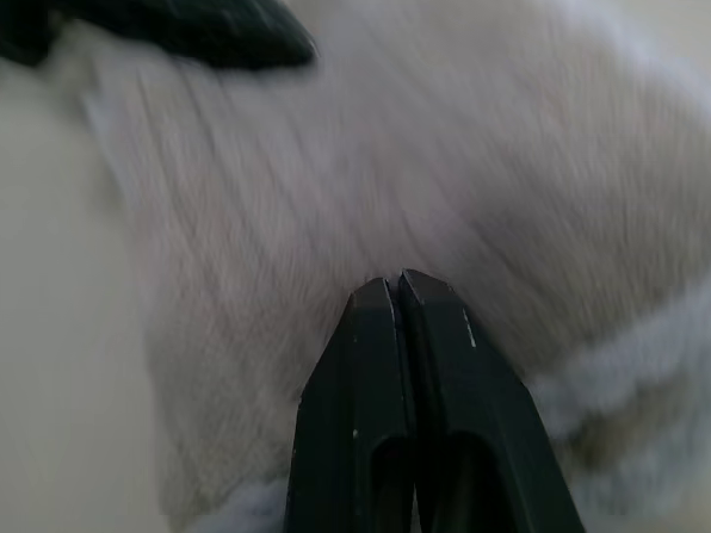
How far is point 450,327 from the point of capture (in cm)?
7.0

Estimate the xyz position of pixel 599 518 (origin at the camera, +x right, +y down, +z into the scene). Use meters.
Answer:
(0.039, 0.040, 0.074)

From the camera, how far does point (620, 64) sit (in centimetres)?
9.4

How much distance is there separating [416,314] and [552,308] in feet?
0.08

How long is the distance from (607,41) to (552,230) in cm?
4.5

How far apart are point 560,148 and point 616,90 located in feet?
0.05

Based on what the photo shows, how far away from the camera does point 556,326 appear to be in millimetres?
80

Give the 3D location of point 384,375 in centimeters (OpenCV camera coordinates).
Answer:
(0.4, 1.5, 6.4)

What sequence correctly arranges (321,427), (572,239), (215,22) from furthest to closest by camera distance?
1. (215,22)
2. (572,239)
3. (321,427)

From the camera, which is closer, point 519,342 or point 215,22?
point 519,342

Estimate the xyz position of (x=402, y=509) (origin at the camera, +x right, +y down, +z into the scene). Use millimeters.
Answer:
(6, 32, 62)

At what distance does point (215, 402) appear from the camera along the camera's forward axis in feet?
0.28

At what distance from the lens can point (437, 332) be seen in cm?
6.9

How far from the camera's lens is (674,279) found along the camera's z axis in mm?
77

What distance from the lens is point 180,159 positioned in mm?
110

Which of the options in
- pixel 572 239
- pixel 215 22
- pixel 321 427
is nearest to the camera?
pixel 321 427

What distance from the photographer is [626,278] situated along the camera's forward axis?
79 mm

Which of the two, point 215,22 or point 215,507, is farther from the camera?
point 215,22

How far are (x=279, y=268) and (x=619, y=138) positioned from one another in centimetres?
7.0

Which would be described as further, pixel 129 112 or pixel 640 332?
pixel 129 112

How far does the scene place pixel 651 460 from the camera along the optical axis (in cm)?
7.4
